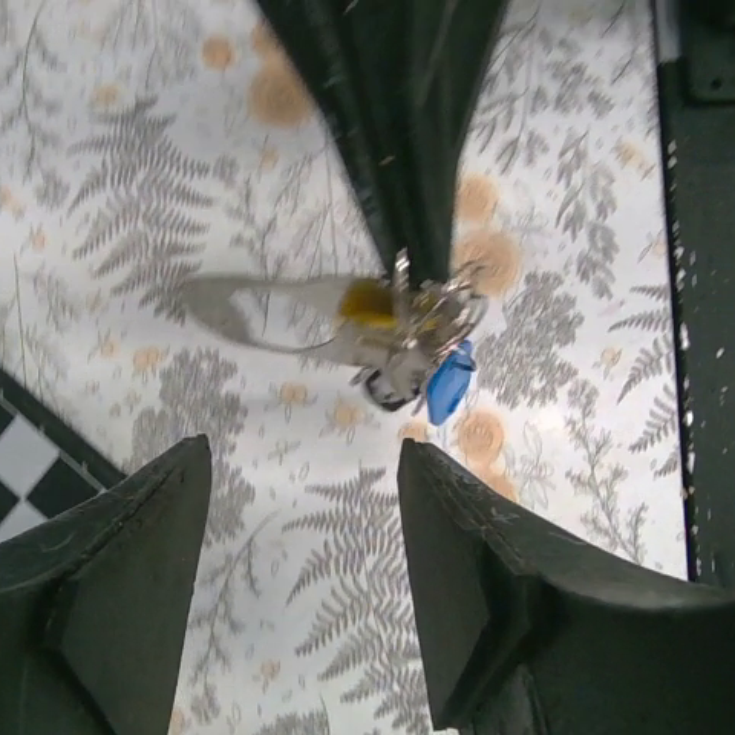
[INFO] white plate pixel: not in frame
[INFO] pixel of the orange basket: can't see any orange basket
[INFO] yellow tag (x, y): x=365, y=302
